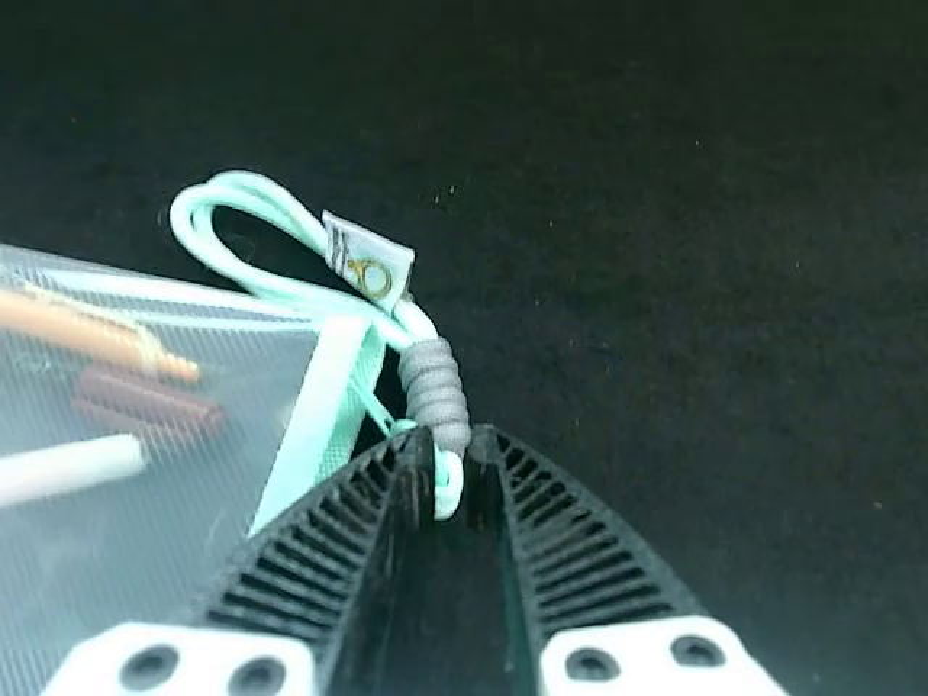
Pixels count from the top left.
width (the grey coiled sleeve) - 1.5 centimetres
